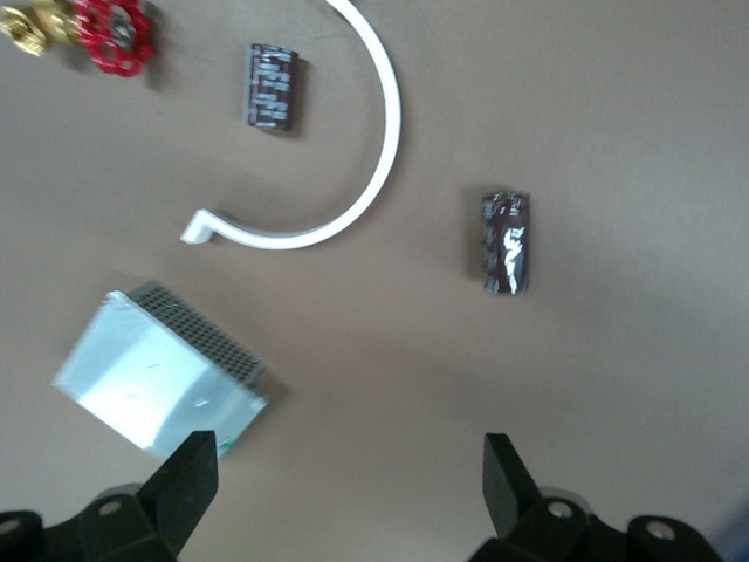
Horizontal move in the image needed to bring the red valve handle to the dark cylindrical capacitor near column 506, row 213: right.
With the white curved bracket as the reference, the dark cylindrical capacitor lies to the right in the picture.
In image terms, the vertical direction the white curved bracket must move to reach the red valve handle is up.
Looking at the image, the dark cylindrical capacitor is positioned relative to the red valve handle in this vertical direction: down.
